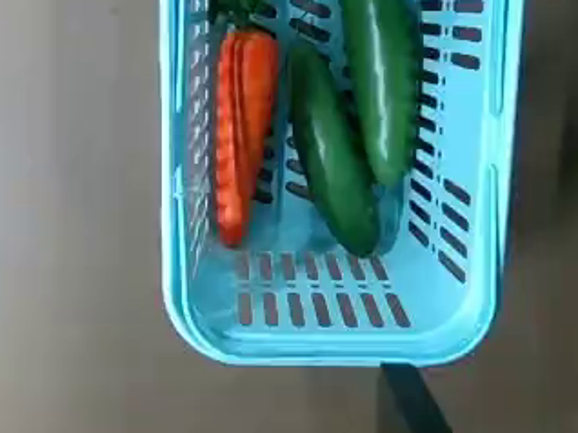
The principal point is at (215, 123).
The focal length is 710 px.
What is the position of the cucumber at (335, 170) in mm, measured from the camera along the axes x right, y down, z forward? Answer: (84, 33, 491)
